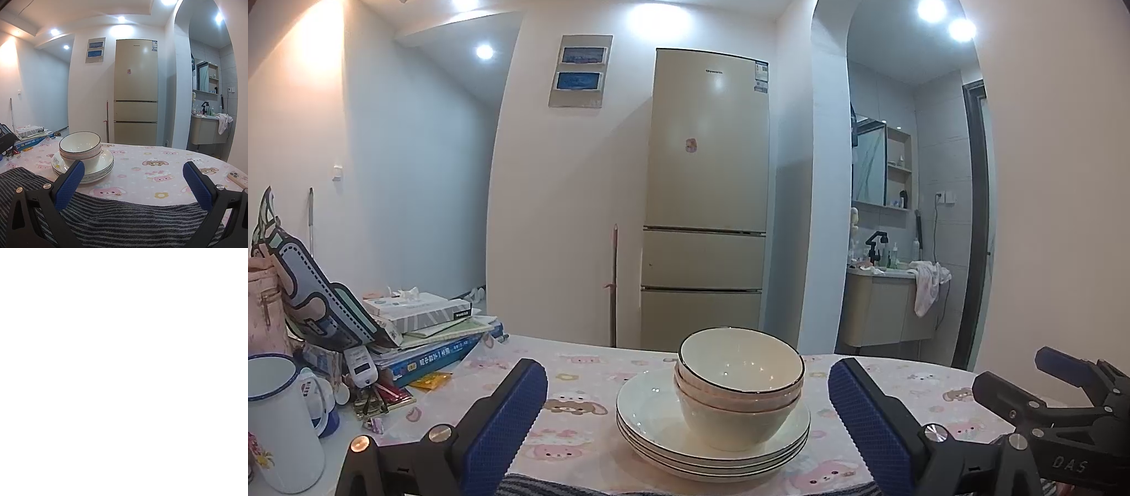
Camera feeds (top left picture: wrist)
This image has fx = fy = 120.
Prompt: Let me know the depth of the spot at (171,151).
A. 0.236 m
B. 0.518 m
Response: B.

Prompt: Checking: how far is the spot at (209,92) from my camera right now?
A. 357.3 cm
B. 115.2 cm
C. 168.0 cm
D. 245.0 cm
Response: C.

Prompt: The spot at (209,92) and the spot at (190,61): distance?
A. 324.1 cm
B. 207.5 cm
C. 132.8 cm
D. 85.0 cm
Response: D.

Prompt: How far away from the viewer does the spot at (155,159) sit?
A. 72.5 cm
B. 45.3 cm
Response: B.

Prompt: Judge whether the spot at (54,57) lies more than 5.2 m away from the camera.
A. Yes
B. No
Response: B.

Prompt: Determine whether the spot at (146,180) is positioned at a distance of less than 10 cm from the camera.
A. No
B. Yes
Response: A.

